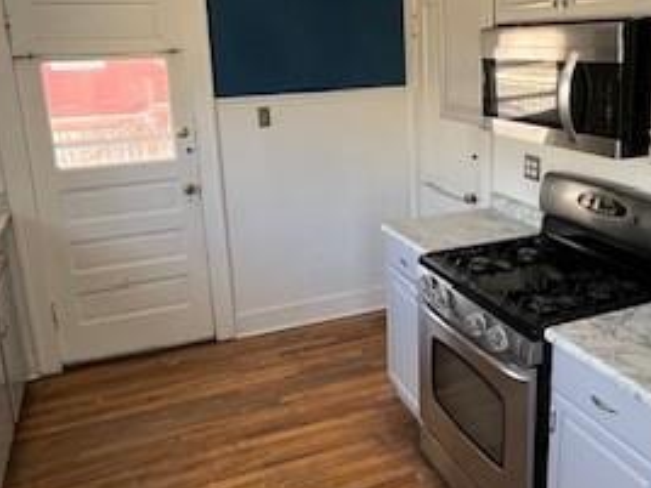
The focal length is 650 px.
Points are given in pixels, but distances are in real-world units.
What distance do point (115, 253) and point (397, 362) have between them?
1.64 meters

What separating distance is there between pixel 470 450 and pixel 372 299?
1.95m

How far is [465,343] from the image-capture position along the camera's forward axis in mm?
2163

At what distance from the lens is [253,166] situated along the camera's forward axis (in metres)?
3.71

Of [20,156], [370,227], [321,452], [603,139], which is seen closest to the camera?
[603,139]

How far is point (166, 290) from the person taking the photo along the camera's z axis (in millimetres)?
3763

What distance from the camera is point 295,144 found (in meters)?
3.74

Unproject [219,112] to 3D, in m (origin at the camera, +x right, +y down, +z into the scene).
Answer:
(-0.55, -0.73, 3.56)

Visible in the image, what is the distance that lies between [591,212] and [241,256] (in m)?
2.12

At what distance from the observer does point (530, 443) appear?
6.32 ft

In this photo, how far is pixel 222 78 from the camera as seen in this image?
3.52m

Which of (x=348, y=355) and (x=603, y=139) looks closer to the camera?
(x=603, y=139)

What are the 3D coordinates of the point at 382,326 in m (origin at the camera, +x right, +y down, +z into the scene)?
(0.37, 0.48, 3.96)

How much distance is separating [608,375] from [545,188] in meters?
1.11

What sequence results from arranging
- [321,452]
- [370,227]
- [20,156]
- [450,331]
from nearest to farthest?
[450,331], [321,452], [20,156], [370,227]

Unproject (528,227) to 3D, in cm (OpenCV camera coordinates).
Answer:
(91, -8, 279)

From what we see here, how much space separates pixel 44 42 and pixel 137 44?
411mm

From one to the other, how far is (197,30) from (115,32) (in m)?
0.40

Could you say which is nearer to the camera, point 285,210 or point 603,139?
point 603,139

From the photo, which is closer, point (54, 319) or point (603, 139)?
point (603, 139)

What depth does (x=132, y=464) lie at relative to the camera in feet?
9.50

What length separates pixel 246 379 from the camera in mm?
3482

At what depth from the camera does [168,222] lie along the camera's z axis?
12.0 ft
